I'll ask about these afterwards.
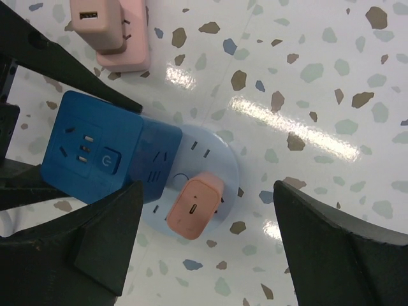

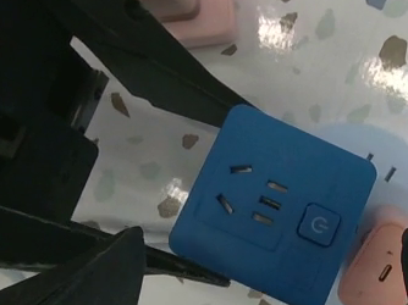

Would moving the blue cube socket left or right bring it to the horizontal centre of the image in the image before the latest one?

right

